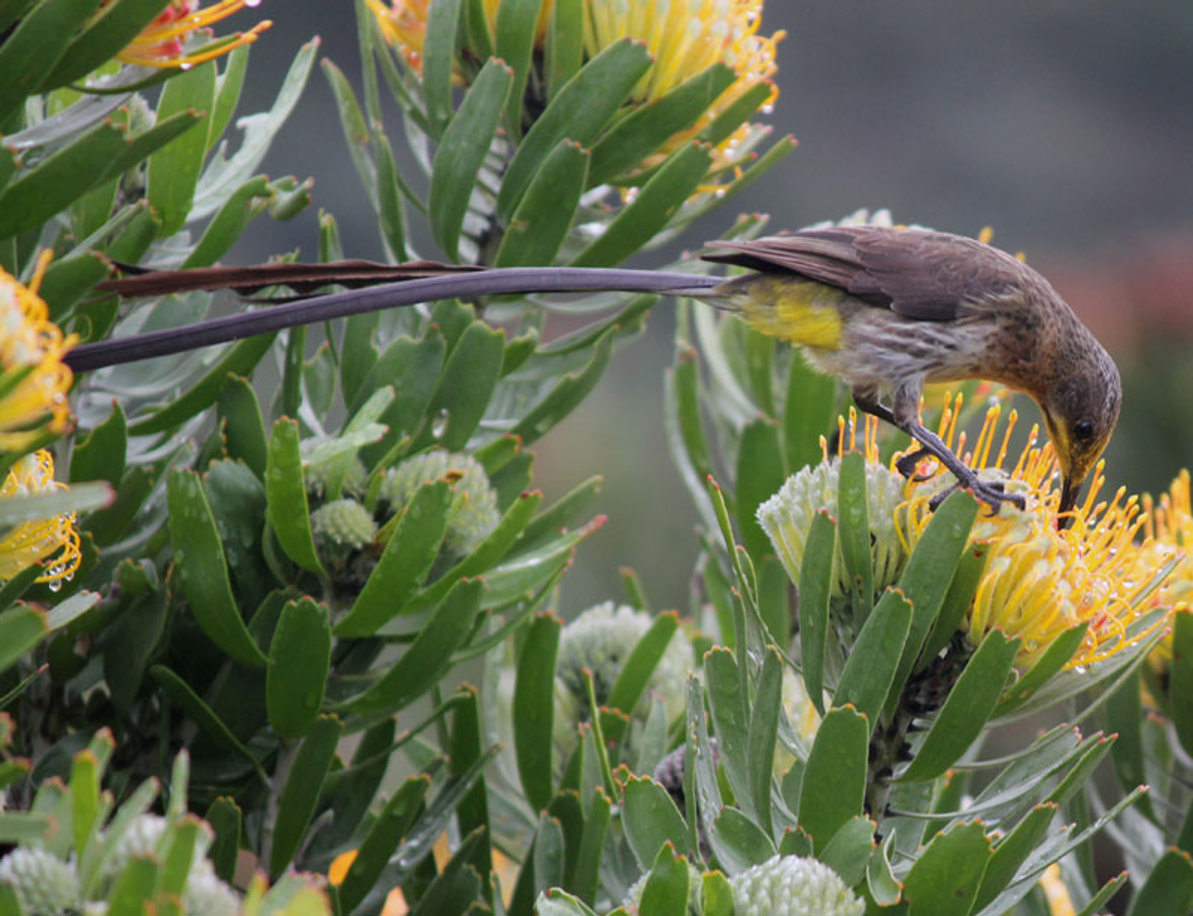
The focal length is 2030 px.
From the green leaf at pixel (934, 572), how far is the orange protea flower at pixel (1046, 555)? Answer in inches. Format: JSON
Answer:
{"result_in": 1.8}
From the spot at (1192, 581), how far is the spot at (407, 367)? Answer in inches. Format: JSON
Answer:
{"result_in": 11.4}
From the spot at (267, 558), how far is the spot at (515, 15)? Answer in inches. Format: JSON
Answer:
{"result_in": 8.5}
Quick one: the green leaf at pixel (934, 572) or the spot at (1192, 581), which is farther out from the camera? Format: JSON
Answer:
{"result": "spot at (1192, 581)"}
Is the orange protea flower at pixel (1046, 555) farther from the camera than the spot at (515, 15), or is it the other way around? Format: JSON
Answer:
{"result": "spot at (515, 15)"}
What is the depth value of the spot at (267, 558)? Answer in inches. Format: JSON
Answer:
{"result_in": 25.7}
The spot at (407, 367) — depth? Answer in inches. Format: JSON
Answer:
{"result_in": 26.7}
